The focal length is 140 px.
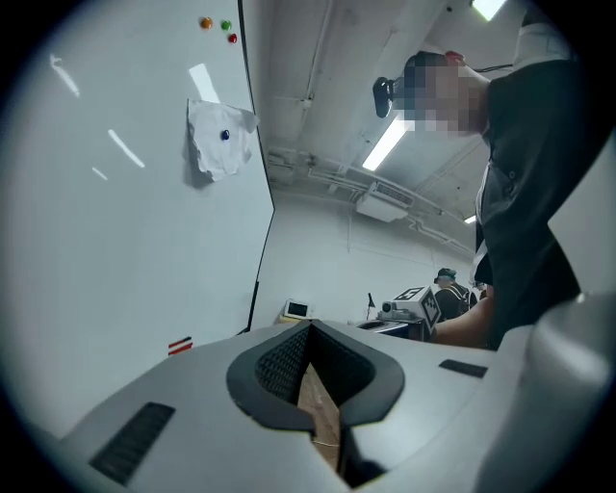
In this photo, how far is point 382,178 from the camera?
2.081m

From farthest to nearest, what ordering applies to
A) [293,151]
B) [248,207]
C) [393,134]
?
[293,151] → [393,134] → [248,207]

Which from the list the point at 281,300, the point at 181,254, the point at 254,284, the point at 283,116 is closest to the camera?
the point at 181,254

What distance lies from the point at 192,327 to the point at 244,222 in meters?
0.455

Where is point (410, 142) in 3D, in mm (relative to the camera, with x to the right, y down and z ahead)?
(1567, -1610, 1682)

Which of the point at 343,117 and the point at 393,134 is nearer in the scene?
the point at 393,134

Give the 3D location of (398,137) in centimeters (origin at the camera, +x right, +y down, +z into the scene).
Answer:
(99.3, -121.4, 122.2)

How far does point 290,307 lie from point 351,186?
238.7cm

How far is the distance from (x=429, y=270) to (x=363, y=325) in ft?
13.915

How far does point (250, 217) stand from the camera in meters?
0.669

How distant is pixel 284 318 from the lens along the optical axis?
1.930m

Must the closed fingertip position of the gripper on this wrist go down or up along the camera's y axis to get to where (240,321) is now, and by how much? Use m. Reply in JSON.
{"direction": "down", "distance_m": 0.367}

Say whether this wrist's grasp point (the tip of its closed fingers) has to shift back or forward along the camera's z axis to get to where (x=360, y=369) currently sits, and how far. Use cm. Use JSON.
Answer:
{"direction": "back", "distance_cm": 4.8}

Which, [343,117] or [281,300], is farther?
[281,300]

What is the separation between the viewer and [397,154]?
76.32 inches

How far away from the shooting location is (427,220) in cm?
314.0

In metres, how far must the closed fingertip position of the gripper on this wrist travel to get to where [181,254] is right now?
0.351

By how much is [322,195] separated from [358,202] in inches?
29.78

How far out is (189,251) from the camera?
0.303 m

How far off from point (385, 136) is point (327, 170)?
4.117 ft

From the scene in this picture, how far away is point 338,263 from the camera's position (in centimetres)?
268.1

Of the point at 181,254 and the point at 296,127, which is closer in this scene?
the point at 181,254

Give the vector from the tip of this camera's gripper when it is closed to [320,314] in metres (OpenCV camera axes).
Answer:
(0.189, 1.099, 2.258)

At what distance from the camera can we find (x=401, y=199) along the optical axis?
2351mm

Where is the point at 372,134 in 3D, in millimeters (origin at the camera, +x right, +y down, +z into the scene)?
(888, -1588, 1644)

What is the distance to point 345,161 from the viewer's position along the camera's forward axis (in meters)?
2.202

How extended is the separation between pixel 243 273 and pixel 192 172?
557 millimetres
